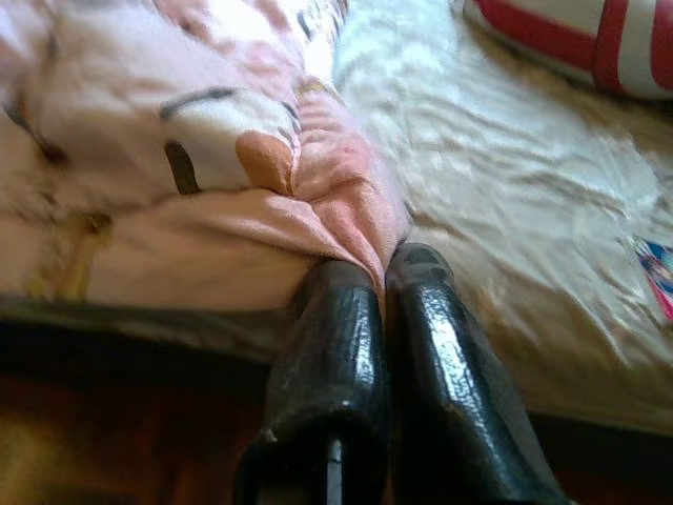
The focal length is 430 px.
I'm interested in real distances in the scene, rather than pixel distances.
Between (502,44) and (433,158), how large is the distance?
0.479m

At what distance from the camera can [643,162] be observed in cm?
76.5

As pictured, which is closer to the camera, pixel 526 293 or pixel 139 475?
pixel 526 293

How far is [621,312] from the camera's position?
585 mm

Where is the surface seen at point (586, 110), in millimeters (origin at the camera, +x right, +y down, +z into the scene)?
(539, -293, 876)

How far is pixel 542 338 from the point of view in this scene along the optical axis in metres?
0.544

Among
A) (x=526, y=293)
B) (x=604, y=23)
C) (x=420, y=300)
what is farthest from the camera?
(x=604, y=23)

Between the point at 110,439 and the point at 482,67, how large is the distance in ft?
3.605

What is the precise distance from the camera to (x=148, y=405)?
0.888 metres

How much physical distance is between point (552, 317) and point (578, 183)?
27.3 cm

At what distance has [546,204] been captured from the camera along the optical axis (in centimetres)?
65.4

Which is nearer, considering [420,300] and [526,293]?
[420,300]

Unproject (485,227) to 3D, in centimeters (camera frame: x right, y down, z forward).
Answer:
(22.0, -3.1, 59.7)

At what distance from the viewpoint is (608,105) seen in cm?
89.6

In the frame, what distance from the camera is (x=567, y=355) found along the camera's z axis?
1.817 ft

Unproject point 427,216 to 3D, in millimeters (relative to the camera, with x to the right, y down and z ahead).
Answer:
(130, -45, 569)

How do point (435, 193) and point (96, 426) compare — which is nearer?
point (435, 193)

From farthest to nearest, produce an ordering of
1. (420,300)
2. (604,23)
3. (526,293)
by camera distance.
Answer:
(604,23) > (526,293) > (420,300)

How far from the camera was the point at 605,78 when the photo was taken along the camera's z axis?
2.783ft

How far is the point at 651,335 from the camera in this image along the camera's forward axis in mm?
582

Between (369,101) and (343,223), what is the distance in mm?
643

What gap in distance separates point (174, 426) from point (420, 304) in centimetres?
95.8

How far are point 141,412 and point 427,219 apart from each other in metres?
0.730
